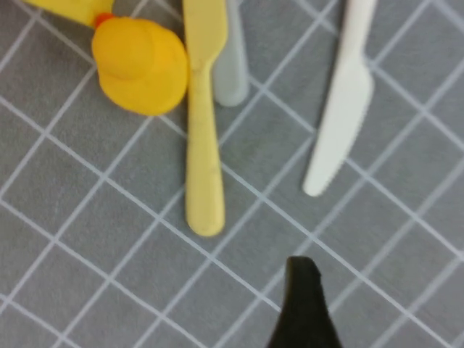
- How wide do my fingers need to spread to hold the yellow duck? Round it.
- approx. 5 cm
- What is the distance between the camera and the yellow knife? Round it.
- approx. 24 cm
